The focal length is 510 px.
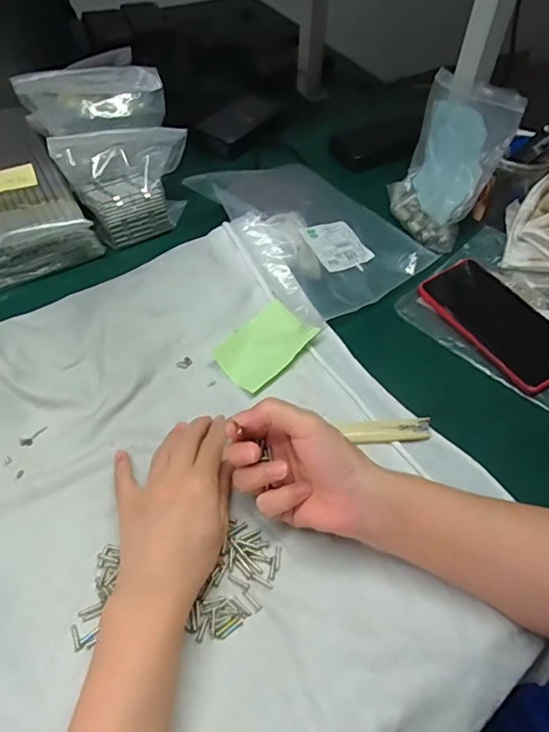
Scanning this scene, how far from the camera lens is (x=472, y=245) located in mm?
604

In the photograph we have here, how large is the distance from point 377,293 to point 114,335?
27.3 centimetres

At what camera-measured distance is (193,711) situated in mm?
316

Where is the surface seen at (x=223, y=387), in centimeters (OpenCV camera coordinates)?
(-4.7, 2.0, 48.1)

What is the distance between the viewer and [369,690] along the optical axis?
12.73 inches

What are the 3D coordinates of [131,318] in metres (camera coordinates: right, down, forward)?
(-0.139, -0.046, 0.502)

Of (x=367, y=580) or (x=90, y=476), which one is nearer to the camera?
(x=367, y=580)

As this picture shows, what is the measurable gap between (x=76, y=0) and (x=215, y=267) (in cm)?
87.9

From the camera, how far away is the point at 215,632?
1.137ft

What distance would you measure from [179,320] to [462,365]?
0.286m

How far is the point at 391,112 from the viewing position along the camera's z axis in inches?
29.58

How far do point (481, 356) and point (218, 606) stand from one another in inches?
13.12

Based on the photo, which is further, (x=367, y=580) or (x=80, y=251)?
(x=80, y=251)

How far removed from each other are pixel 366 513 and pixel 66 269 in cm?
42.5

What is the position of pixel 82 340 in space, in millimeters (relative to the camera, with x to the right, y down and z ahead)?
(-180, -24, 486)

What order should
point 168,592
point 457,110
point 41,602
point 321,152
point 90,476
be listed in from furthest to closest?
1. point 321,152
2. point 457,110
3. point 90,476
4. point 41,602
5. point 168,592

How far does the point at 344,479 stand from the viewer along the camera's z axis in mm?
339

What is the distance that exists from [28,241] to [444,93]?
495 millimetres

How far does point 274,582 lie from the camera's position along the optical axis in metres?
0.367

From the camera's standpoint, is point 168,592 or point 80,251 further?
point 80,251

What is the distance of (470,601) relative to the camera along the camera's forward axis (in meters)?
0.352

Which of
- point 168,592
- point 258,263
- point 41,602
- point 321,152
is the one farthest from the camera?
point 321,152

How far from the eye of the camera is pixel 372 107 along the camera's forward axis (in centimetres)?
78.4
